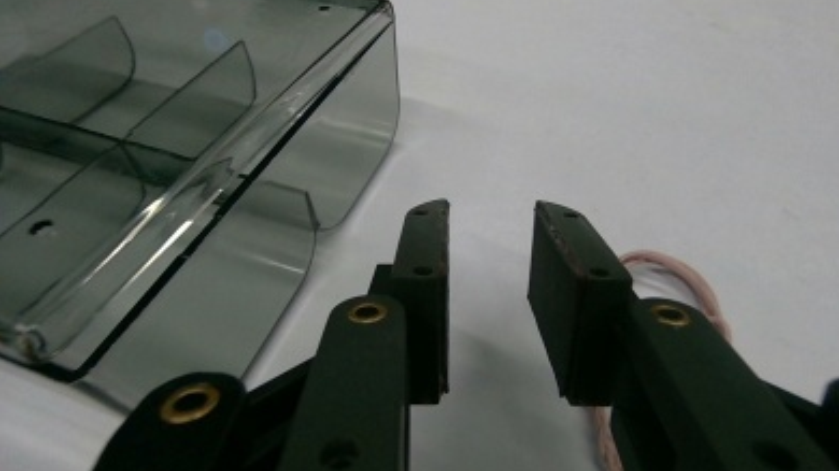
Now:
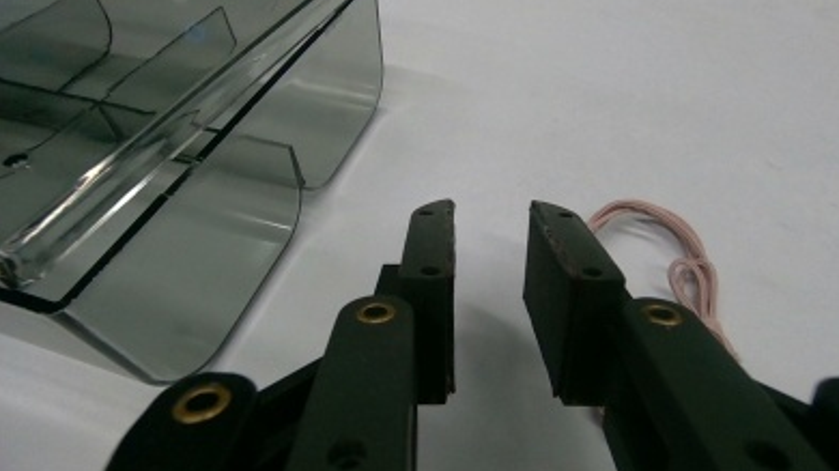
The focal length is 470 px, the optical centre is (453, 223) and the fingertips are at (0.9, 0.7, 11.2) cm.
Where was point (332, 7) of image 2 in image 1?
[353, 53]
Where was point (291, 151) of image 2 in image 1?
[307, 196]
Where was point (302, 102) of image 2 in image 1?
[323, 139]
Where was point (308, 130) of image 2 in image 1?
[327, 167]
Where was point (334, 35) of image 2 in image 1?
[354, 79]
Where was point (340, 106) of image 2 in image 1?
[358, 143]
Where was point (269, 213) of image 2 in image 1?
[285, 255]
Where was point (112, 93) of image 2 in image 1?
[136, 131]
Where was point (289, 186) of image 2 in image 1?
[304, 227]
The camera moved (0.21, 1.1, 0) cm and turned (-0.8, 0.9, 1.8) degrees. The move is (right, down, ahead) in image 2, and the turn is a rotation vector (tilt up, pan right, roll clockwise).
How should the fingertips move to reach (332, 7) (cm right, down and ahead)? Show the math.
In image 1: (353, 53)
Lens distortion: small
With the camera's turn undone = (353, 53) rotated by (0.8, -0.9, -1.8) degrees = (339, 48)
Parallax in y = 48 − 7 = 41 px
Pixels from centre = 48 − 223 = -175 px
Depth = (focal length × move down − pixels from centre × move ahead) ÷ parallax = (470 × 1.1 − (-175) × 0) ÷ 41 = (517 − 0) ÷ 41 = 517 ÷ 41 = 12.6 cm
Right of the camera = (x − centre x) × depth ÷ focal length = (332 − 453) × 12.6 ÷ 470 = -3.2 cm
Down from the camera = (y − centre y) × depth ÷ focal length = (7 − 223) × 12.6 ÷ 470 = -5.8 cm
From the fingertips = (right, down, depth) − fingertips = (-3.2, -5.8, 12.6) − (0.9, 0.7, 11.2) = (-4.1, -6.5, 1.4) cm
If I closed now, would that point be between the fingertips? no
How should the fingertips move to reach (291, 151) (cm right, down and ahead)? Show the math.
In image 1: (307, 196)
Lens distortion: small
With the camera's turn undone = (307, 196) rotated by (0.8, -0.9, -1.8) degrees = (298, 194)
Parallax in y = 194 − 151 = 43 px
Pixels from centre = 194 − 223 = -29 px
Depth = (focal length × move down − pixels from centre × move ahead) ÷ parallax = (470 × 1.1 − (-29) × 0) ÷ 43 = (517 − 0) ÷ 43 = 517 ÷ 43 = 12.0 cm
Right of the camera = (x − centre x) × depth ÷ focal length = (291 − 453) × 12.0 ÷ 470 = -4.1 cm
Down from the camera = (y − centre y) × depth ÷ focal length = (151 − 223) × 12.0 ÷ 470 = -1.8 cm
From the fingertips = (right, down, depth) − fingertips = (-4.1, -1.8, 12.0) − (0.9, 0.7, 11.2) = (-5.0, -2.5, 0.8) cm
If I closed now, would that point be between the fingertips? no
